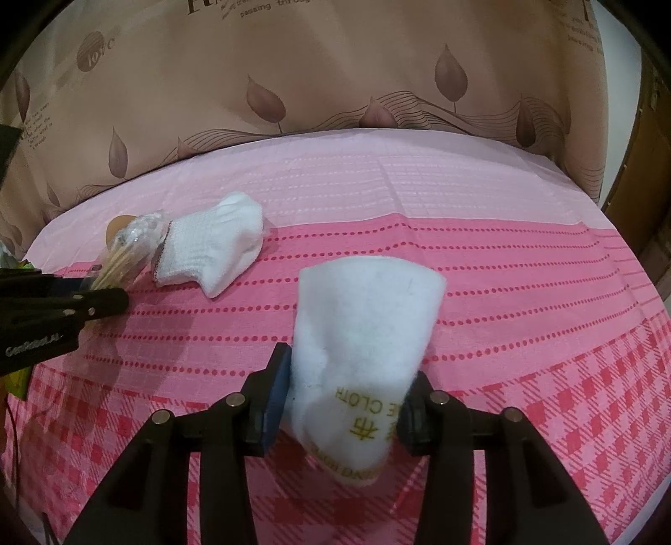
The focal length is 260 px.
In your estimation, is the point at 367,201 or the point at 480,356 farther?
the point at 367,201

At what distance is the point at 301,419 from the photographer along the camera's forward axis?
86 millimetres

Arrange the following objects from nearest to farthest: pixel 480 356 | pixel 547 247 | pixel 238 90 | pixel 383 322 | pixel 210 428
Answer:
1. pixel 210 428
2. pixel 383 322
3. pixel 480 356
4. pixel 547 247
5. pixel 238 90

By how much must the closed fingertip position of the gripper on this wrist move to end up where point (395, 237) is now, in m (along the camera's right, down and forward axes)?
(0.042, -0.068, 0.045)

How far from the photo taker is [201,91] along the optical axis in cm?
24.4

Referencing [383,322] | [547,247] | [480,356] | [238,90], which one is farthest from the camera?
[238,90]

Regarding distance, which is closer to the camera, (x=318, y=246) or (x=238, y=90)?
(x=318, y=246)

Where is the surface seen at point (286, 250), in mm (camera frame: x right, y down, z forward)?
(-32, -22, 174)

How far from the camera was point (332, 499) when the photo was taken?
8.1 cm

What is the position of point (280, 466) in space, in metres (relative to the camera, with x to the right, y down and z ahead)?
(-0.024, 0.081, 0.091)

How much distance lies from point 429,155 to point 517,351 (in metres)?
0.238

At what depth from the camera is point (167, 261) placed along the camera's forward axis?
0.150m

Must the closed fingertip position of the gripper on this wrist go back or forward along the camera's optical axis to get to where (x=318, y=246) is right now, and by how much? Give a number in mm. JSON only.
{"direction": "forward", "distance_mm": 45}

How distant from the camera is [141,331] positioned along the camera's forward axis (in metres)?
0.138

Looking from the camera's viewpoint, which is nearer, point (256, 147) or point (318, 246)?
point (318, 246)

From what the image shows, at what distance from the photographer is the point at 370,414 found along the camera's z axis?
0.237ft

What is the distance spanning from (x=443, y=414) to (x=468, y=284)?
10.1 centimetres

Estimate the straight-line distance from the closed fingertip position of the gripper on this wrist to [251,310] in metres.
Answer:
0.056

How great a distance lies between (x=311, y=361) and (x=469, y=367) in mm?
80

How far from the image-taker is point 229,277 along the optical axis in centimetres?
15.2

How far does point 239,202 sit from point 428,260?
139mm

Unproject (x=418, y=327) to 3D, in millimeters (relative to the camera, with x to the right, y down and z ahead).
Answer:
(27, 14, 80)

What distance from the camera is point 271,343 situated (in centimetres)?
13.1

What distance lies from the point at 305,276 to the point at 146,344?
0.388ft

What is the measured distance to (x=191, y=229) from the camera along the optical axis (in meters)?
0.158

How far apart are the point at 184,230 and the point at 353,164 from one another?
0.580 ft

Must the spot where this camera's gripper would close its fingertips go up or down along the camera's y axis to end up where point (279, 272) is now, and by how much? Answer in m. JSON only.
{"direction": "up", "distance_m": 0.044}
